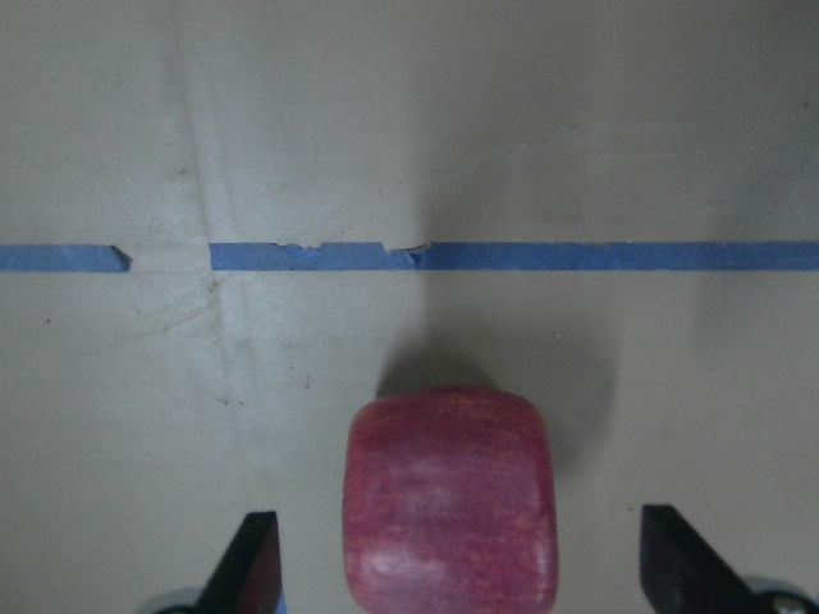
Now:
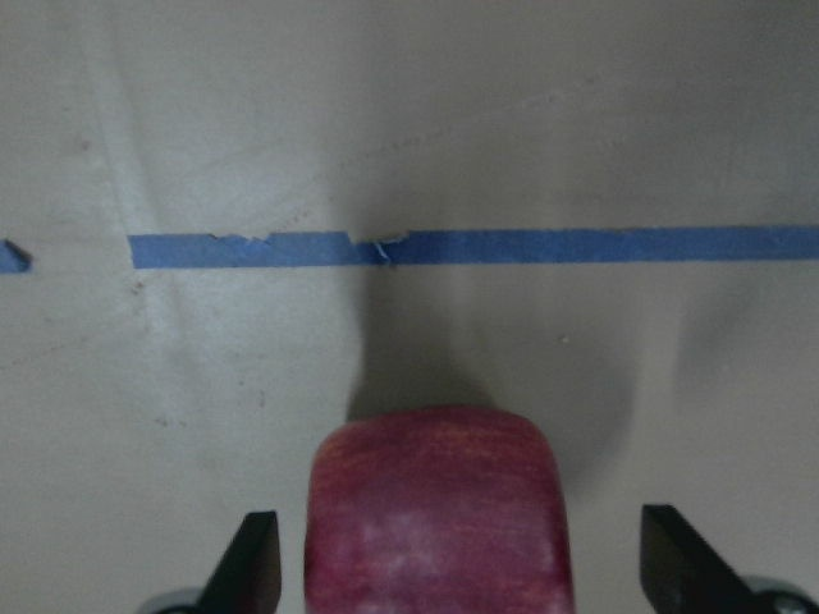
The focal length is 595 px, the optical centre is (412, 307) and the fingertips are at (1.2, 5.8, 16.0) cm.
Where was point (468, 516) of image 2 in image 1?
[472, 460]
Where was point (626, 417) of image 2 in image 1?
[610, 405]
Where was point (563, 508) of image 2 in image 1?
[550, 463]
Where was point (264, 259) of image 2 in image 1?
[315, 263]
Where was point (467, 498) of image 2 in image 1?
[472, 447]
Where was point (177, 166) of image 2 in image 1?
[252, 189]
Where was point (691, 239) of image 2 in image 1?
[659, 252]
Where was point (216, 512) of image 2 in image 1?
[263, 484]
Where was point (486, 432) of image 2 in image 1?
[490, 402]
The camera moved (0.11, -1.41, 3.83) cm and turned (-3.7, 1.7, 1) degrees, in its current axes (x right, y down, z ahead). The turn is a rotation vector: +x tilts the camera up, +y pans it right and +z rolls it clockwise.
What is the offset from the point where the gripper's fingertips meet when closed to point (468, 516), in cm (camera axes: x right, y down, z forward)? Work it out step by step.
Match in image 1: (472, 460)
Lens distortion: small
Without the rotation = (472, 460) rotated by (3.7, -1.7, -1) degrees = (456, 418)
Shift in y = 418 - 516 = -98 px
Pixels from centre = 418 - 307 = 111 px
Depth = (focal length * move down - pixels from centre * move ahead) / shift = (595 * (-1.41) - 111 * 3.83) / (-98) = (-838.95 - 425.13) / (-98) = -1264.08 / (-98) = 12.9 cm
Right of the camera = (x - centre x) * depth / focal length = (468 - 412) * 12.9 / 595 = 1.2 cm
Down from the camera = (y - centre y) * depth / focal length = (516 - 307) * 12.9 / 595 = 4.5 cm
Offset = (right, down, depth) - fingertips = (1.2, 4.5, 12.9) - (1.2, 5.8, 16.0) = (0.0, -1.3, -3.1) cm
Between the fingers? maybe
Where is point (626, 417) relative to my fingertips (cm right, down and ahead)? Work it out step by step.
Match in image 1: (610, 405)
Lens distortion: small
Without the rotation = (610, 405) rotated by (3.7, -1.7, -1) degrees = (590, 362)
Shift in y = 362 - 417 = -55 px
Pixels from centre = 362 - 307 = 55 px
Depth = (focal length * move down - pixels from centre * move ahead) / shift = (595 * (-1.41) - 55 * 3.83) / (-55) = (-838.95 - 210.65) / (-55) = -1049.6 / (-55) = 19.1 cm
Right of the camera = (x - centre x) * depth / focal length = (626 - 412) * 19.1 / 595 = 6.9 cm
Down from the camera = (y - centre y) * depth / focal length = (417 - 307) * 19.1 / 595 = 3.5 cm
Offset = (right, down, depth) - fingertips = (6.9, 3.5, 19.1) - (1.2, 5.8, 16.0) = (5.7, -2.3, 3.1) cm
Between the fingers? no
